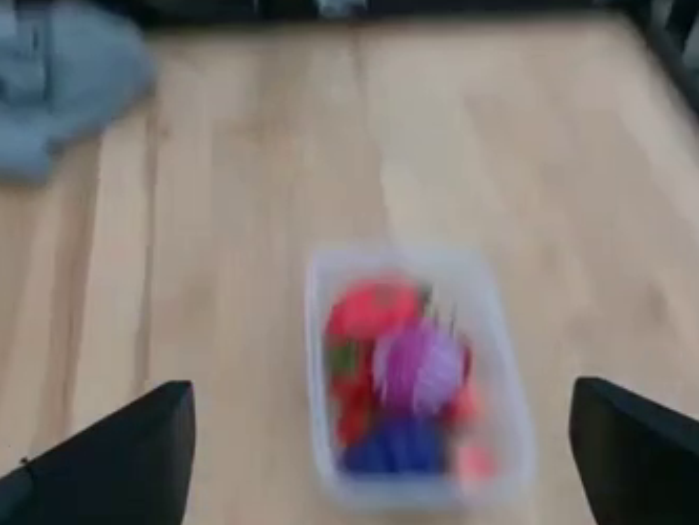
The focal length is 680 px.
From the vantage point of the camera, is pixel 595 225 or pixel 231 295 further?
pixel 595 225

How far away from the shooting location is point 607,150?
615mm

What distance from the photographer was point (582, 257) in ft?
1.750

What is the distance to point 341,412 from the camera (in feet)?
1.406

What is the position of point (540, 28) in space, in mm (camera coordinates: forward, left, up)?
(735, -199, 245)

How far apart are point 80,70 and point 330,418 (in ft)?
1.229

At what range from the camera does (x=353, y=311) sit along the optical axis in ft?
1.425

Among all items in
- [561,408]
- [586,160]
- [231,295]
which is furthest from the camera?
[586,160]

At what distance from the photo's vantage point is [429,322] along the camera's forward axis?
422mm

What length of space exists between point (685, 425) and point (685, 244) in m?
0.512

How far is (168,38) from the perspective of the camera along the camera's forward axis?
68.5 centimetres

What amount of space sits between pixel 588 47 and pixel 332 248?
38.4 cm

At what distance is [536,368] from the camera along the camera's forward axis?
467mm

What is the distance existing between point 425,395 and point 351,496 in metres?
0.074

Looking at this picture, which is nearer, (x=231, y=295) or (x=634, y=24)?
(x=231, y=295)

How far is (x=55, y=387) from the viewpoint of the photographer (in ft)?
1.419

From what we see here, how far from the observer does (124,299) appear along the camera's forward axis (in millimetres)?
480

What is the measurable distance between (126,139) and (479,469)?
1.324 feet

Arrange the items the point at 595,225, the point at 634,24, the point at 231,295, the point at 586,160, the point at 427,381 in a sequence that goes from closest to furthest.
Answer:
the point at 427,381
the point at 231,295
the point at 595,225
the point at 586,160
the point at 634,24

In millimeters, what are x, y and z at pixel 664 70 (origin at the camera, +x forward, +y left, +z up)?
(694, -310, 189)

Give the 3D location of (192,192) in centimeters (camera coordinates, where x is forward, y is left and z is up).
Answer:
(55.3, 12.9, 5.7)

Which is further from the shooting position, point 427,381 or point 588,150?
point 588,150

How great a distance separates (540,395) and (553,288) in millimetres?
94
